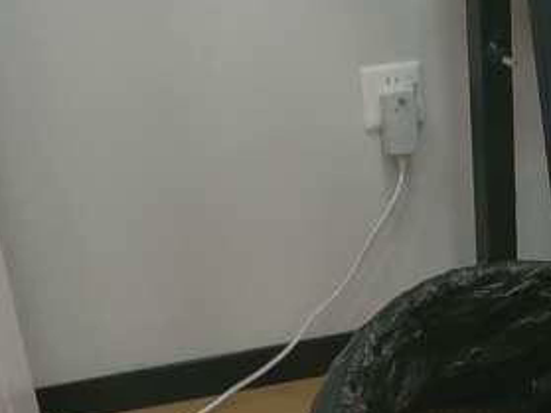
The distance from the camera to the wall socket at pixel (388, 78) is 110 centimetres.
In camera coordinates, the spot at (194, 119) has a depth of 107 centimetres.
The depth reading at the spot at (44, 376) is 109 centimetres.
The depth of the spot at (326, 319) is 115 centimetres.
